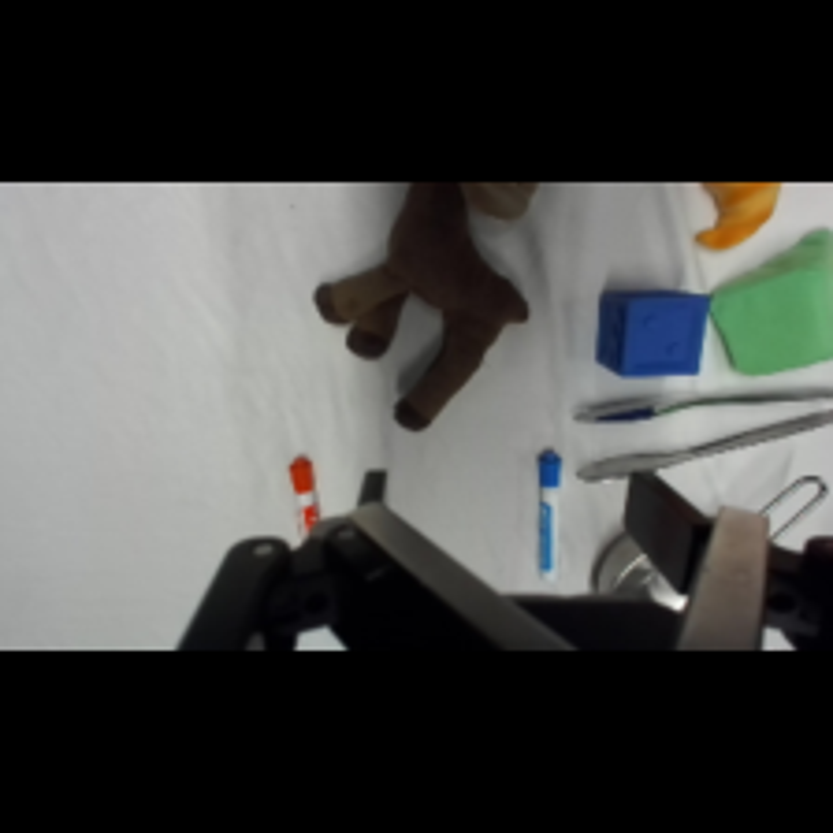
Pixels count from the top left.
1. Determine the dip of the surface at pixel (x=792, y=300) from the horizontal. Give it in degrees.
22°
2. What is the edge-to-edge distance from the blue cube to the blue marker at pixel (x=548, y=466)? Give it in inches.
3.3 inches
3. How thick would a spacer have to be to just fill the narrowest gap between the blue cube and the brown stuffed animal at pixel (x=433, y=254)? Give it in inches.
2.3 inches
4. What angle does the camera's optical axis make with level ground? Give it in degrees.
74°
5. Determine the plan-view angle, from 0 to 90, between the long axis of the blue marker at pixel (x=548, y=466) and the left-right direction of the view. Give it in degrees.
86°
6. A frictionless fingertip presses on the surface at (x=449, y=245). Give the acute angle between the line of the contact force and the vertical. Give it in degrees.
16°
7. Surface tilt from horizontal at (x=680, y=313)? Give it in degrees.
1°
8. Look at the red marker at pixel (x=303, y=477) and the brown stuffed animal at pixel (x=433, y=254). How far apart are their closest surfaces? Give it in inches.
3.7 inches
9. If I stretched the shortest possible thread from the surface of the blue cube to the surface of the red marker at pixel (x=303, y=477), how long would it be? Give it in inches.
9.9 inches
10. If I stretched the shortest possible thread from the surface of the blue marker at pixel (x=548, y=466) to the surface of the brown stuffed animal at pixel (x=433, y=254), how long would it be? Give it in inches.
4.2 inches
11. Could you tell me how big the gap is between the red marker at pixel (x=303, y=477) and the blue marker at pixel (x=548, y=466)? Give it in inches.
7.7 inches
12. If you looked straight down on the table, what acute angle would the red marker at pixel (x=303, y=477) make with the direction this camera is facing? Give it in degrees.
2°
